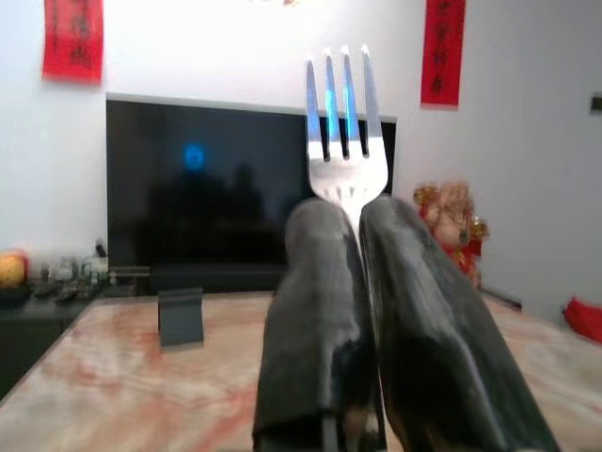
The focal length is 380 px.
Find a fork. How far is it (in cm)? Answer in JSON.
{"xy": [350, 179], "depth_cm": 11.1}
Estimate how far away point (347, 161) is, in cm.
11.7
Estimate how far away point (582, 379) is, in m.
0.487
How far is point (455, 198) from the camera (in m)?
1.563
